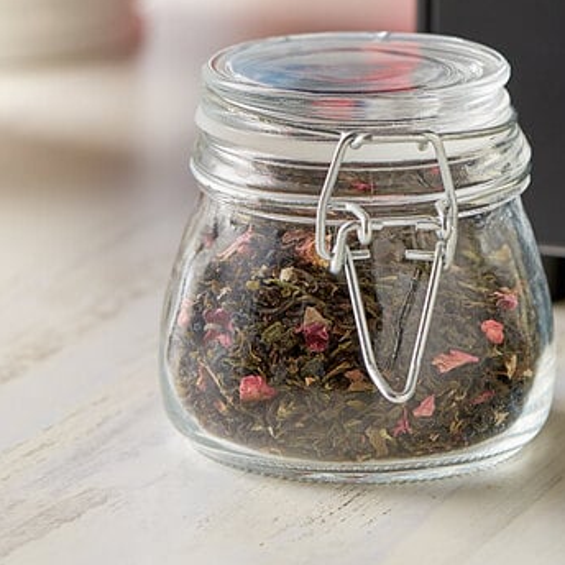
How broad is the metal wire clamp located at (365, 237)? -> 2.8 centimeters
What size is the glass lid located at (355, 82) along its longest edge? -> 6.2 centimeters
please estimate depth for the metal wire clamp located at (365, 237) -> 64.0 centimeters
